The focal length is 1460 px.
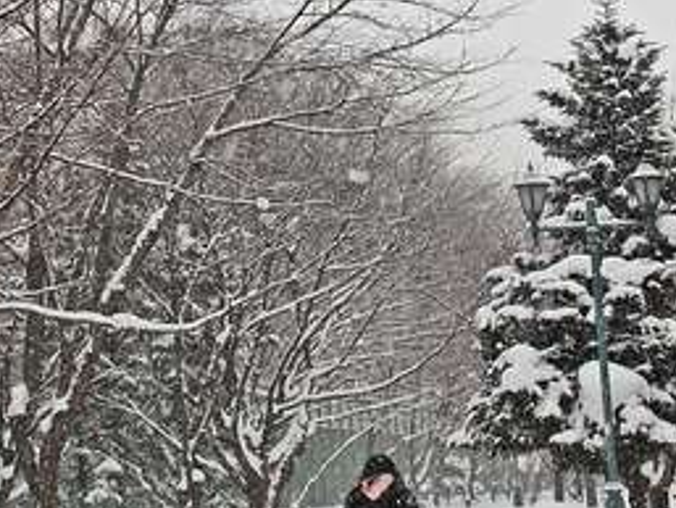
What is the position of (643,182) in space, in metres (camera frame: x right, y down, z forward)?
(3.99, -0.93, 19.02)

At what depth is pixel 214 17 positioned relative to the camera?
48.8ft

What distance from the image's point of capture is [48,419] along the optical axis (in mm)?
18637

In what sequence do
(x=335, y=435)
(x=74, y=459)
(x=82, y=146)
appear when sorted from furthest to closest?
(x=335, y=435) > (x=74, y=459) > (x=82, y=146)

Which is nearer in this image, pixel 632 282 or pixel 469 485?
pixel 632 282

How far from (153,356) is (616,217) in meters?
13.0

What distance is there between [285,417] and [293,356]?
283 centimetres

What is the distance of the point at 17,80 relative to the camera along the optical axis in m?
12.4

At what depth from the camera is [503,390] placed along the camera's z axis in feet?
76.3

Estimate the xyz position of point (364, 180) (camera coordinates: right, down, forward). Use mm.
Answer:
(417, -1171, 23141)

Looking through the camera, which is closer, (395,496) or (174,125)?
(395,496)

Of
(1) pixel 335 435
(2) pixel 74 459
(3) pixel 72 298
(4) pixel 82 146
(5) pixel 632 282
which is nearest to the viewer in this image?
(4) pixel 82 146

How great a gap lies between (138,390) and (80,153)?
22832mm

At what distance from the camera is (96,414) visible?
117 feet

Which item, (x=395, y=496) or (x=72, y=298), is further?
(x=72, y=298)

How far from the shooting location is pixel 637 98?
2405cm

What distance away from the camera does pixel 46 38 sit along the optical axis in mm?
15301

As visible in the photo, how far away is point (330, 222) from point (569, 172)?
14.1 feet

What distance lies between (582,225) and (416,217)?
537 centimetres

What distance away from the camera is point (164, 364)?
32.3 metres

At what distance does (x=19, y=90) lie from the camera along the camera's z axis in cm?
1264

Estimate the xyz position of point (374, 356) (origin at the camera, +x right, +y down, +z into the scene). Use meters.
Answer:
(0.80, 2.21, 31.80)

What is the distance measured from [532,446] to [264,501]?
5.76 metres
